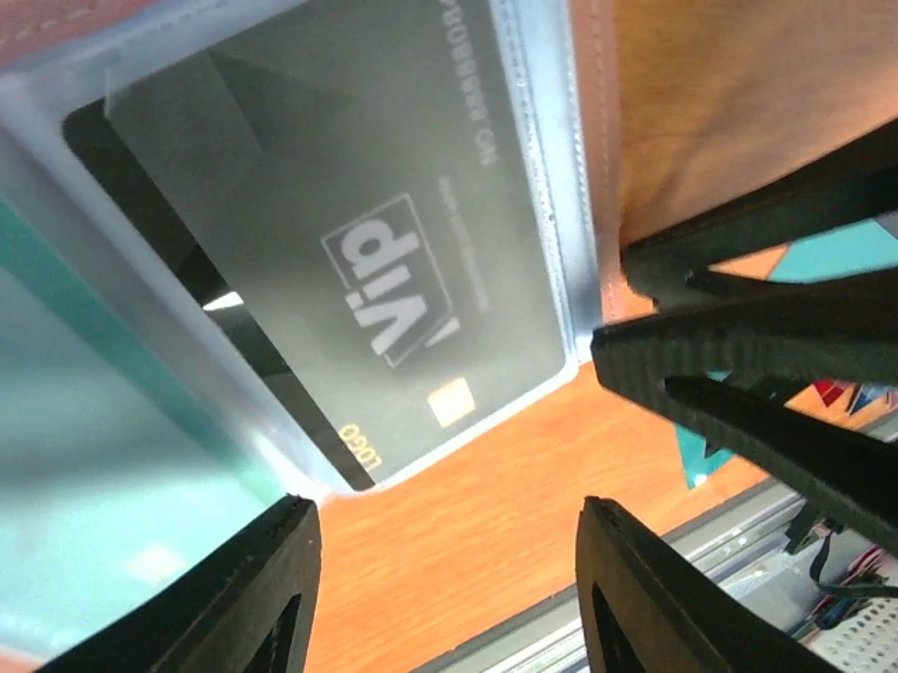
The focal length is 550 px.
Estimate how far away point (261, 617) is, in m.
0.075
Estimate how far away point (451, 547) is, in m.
0.174
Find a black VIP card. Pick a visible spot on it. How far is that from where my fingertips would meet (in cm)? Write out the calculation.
Where the fingertips would meet: at (448, 526), depth ≈ 9.5 cm
Black VIP card: at (319, 168), depth ≈ 7.4 cm
Ahead = object depth - fingertip depth = 7.4 - 9.5 = -2.1 cm
Right of the fingertips ≈ -1.8 cm
Down from the fingertips ≈ -5.6 cm
Distance = sqrt(ahead^2 + right^2 + down^2) = sqrt((-2.1)^2 + (-1.8)^2 + (-5.6)^2) = 6.2 cm
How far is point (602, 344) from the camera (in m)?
0.111
